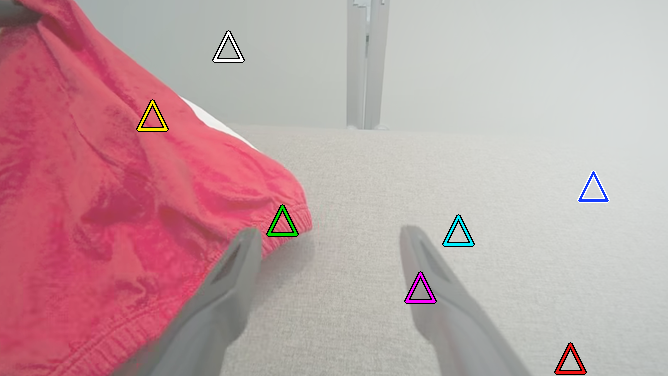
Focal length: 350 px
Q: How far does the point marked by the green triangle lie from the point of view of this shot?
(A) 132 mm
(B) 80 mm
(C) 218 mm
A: (C) 218 mm
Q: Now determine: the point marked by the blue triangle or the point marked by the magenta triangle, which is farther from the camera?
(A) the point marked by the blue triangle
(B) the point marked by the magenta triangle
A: (A) the point marked by the blue triangle
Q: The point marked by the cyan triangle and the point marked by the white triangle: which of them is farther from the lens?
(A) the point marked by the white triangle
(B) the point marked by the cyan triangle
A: (A) the point marked by the white triangle
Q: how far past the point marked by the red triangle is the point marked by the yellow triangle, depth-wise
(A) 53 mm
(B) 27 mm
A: (A) 53 mm
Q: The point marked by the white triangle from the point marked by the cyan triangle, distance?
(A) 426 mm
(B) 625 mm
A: (B) 625 mm
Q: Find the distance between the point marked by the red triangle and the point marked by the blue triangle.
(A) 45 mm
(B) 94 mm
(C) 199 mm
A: (C) 199 mm
